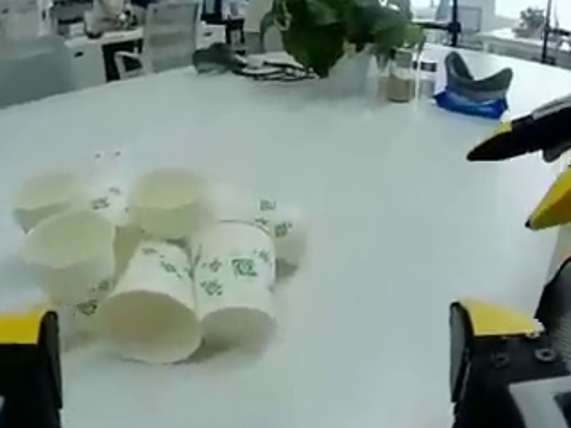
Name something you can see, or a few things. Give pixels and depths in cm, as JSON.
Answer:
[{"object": "potted plant", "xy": [339, 22], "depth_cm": 73.8}, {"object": "white worktop", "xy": [389, 226], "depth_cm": 41.6}]

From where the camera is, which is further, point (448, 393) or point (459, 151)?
point (459, 151)

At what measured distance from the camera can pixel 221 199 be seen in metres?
0.328

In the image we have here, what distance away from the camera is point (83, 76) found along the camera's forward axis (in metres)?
2.363

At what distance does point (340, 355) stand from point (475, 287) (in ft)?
0.489

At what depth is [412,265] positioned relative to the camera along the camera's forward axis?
0.357 meters

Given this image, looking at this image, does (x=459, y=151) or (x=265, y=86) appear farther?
(x=265, y=86)

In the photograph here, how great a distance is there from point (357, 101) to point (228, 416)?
0.756 meters

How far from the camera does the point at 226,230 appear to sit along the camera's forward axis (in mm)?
304

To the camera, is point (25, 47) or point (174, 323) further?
point (25, 47)

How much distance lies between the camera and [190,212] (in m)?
0.301

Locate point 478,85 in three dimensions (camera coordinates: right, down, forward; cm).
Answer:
(43.2, -25.9, 72.2)

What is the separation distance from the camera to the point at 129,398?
0.230 meters

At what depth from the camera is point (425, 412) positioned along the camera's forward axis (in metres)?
0.224

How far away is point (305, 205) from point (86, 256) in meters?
0.277

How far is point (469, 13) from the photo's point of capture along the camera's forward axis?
12.610 ft

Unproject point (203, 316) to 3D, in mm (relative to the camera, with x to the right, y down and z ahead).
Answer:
(-54, 71, 249)

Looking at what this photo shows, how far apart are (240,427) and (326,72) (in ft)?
2.640
